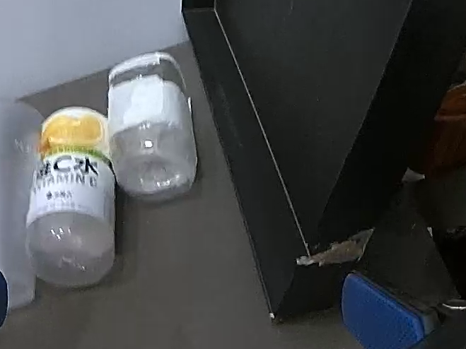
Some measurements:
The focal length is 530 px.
### If the orange label at (71, 195) drifted to the left in the image and the white label at (151, 100) didn't move, would the two get closer horizontally?
No.

### Knock the orange label at (71, 195) into the white label at (151, 100): which way does the white label at (151, 100) go on camera, right or left?
Right.

